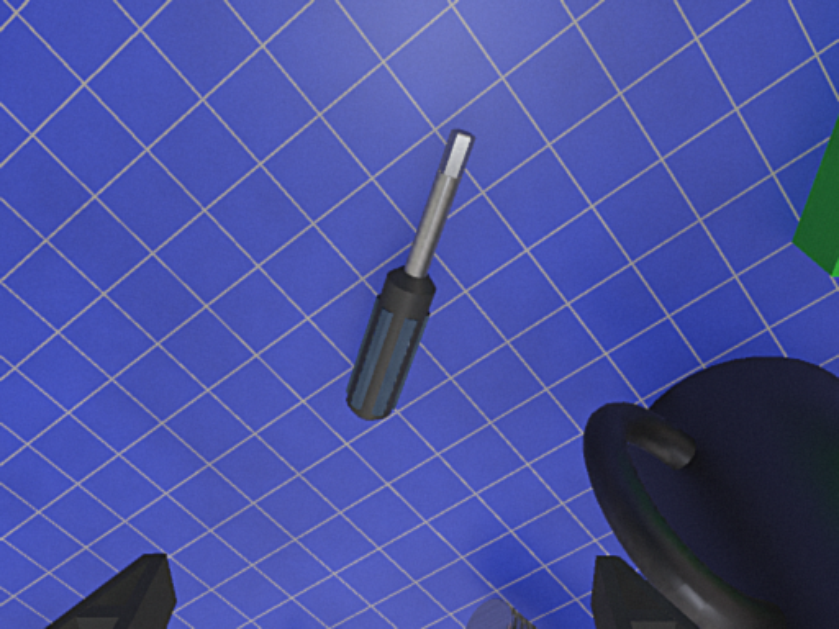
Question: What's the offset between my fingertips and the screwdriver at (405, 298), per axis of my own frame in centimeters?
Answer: right 0.1 centimeters, up 1.3 centimeters, forward 7.8 centimeters

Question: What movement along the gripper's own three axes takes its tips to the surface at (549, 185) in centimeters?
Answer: right 3.6 centimeters, up 3.8 centimeters, forward 9.1 centimeters

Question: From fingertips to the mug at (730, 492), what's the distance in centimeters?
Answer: roughly 9.3 centimeters

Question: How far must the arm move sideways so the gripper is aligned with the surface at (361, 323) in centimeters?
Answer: left 1.2 centimeters

